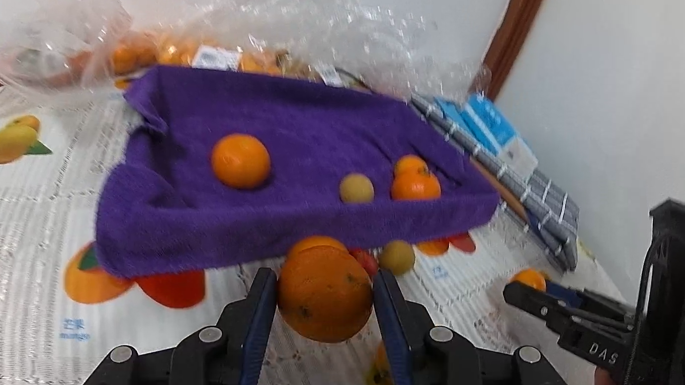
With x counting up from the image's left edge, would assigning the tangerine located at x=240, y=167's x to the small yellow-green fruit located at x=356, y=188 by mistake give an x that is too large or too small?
too small
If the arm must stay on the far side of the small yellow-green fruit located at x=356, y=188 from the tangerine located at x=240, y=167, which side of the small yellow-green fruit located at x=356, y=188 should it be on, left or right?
right
